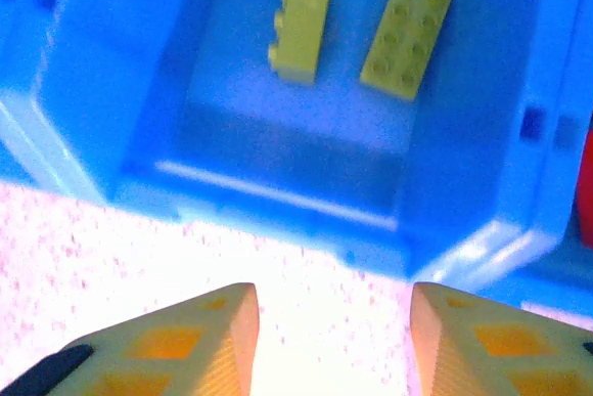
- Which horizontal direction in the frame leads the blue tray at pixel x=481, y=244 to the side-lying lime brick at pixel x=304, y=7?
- left
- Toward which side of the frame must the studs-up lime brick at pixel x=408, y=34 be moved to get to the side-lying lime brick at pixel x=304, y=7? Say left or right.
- left
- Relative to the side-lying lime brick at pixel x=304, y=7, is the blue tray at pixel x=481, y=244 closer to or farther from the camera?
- closer
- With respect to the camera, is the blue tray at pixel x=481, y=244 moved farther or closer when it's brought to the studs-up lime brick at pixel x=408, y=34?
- farther
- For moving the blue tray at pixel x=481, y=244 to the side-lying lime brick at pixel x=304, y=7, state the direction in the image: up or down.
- up
